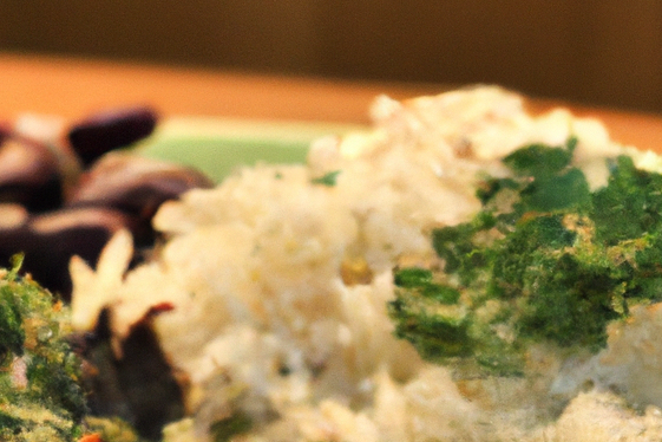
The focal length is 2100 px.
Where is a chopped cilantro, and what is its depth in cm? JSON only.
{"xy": [559, 259], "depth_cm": 26.3}
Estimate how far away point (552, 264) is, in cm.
26.3
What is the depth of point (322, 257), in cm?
29.9
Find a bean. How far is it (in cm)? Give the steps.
Pixel: (135, 188)
Opposite edges: (73, 193), (211, 183)
Size in the image = √((211 - 73)² + (193 - 183)²) = 138 px
Physical size ≈ 2.4 cm
Distance from the camera = focal length × physical size / size in the image = 2100 × 2.4 / 138 = 36.5 cm
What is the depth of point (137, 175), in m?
0.365
